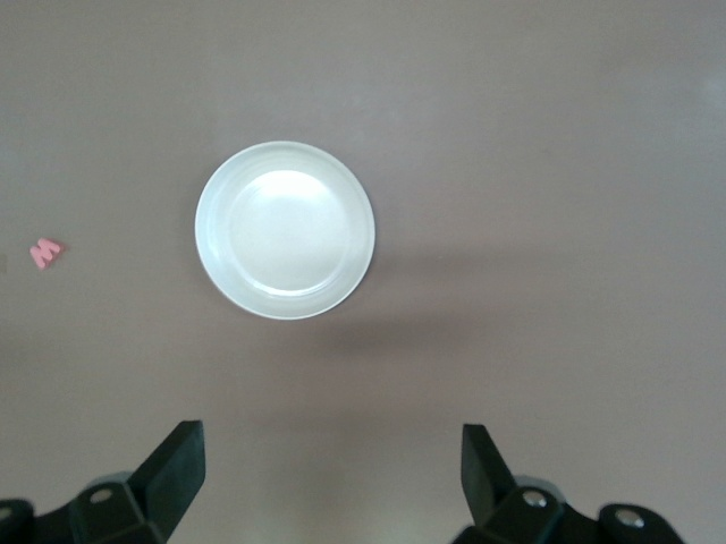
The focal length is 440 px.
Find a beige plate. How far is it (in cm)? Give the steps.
Location: (285, 229)
Edges: (195, 231), (374, 231)
Apparent size = 374 - 195 = 179 px
Real size ≈ 19.8 cm
Distance = focal length · real size / apparent size = 440 · 19.8 / 179 = 48.7 cm
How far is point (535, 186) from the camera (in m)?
0.501
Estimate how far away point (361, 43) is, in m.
0.470
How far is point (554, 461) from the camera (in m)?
0.565
